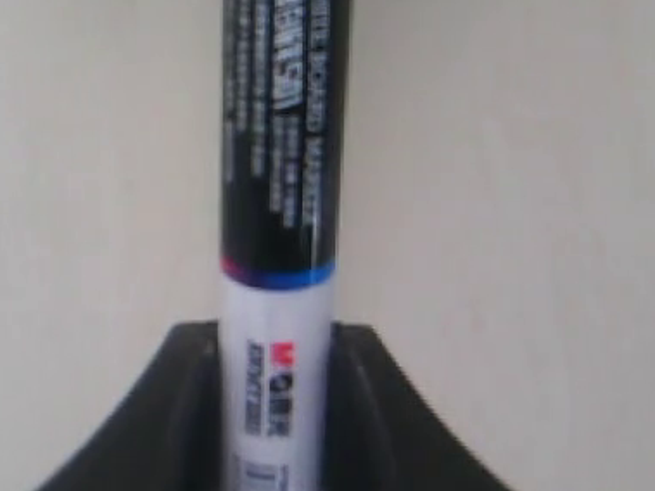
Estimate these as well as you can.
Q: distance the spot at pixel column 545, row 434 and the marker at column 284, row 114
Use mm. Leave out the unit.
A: 99
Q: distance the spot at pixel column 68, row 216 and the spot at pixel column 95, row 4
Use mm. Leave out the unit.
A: 41
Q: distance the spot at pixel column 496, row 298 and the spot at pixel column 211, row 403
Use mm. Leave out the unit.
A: 63
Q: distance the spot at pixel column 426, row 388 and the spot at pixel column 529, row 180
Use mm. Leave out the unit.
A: 46
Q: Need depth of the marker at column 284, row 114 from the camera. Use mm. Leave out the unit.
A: 84
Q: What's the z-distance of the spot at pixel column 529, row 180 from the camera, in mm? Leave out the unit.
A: 133
